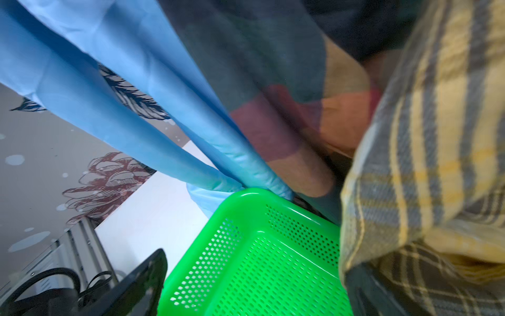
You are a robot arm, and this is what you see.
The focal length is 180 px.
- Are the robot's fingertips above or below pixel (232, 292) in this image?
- Above.
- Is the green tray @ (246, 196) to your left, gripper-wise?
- Yes
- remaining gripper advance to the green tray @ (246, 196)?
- 18.5 centimeters forward.
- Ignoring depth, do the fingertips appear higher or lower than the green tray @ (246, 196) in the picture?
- Lower.
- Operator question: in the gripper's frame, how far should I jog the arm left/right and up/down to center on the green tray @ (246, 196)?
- 1.3 centimeters left, 11.0 centimeters down.
